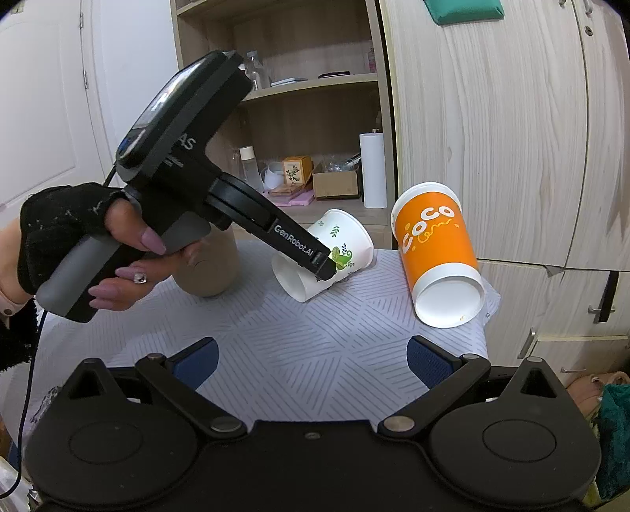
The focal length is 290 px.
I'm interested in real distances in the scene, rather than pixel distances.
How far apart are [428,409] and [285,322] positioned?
0.20m

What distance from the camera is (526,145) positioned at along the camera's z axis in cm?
37.2

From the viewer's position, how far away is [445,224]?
9.11 inches

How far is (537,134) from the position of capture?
1.156ft

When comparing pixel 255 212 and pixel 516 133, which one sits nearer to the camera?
pixel 255 212

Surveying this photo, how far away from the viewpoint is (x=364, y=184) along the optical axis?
657mm

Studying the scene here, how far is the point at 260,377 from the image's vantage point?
0.21 m

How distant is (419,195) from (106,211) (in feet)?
0.88

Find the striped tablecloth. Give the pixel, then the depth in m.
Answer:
(315, 355), 0.221 m

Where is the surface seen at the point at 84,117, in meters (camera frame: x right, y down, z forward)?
(-1.092, -0.740, 0.927)

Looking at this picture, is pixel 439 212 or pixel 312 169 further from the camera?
pixel 312 169

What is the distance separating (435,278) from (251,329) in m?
0.16

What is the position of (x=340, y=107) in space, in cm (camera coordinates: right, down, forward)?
(7.9, -47.7, 75.0)

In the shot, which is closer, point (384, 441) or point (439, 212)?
point (384, 441)

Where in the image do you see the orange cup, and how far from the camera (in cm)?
(437, 260), 20.8 cm

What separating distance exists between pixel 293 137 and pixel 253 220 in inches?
31.06

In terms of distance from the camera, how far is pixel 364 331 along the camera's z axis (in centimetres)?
23.5

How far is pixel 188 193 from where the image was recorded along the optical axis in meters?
0.14

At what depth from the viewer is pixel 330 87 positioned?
0.55 meters
